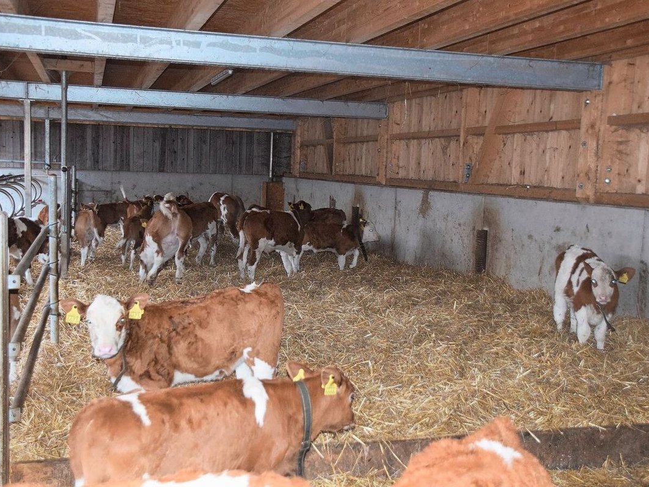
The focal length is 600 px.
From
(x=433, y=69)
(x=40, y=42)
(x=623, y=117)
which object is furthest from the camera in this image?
(x=623, y=117)

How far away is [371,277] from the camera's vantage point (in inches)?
427

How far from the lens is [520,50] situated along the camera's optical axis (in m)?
7.35

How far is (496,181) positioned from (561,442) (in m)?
6.36

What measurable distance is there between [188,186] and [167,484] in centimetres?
2101

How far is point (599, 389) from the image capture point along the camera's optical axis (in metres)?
5.71

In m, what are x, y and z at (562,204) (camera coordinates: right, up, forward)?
(3.36, 0.54, 8.52)

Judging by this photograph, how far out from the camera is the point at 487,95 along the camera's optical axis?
33.9 feet

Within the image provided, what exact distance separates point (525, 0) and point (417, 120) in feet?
23.5

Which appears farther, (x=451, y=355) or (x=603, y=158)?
(x=603, y=158)

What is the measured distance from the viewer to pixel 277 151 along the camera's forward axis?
74.9ft

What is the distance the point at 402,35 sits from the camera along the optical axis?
7290 mm

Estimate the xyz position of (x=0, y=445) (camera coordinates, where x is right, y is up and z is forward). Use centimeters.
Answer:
(-175, -109, 320)

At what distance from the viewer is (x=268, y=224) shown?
1113cm

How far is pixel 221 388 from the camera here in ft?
12.0

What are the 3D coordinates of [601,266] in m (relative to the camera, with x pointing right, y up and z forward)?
(3.14, -0.26, 6.85)

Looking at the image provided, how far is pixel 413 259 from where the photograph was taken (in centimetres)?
1240

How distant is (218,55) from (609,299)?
487 centimetres

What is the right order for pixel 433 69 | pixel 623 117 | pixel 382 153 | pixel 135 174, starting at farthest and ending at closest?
pixel 135 174, pixel 382 153, pixel 623 117, pixel 433 69

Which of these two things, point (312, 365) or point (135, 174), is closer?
point (312, 365)

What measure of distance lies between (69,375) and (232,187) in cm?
1731

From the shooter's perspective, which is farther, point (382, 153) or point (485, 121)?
point (382, 153)

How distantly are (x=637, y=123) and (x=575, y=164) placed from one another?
118 centimetres
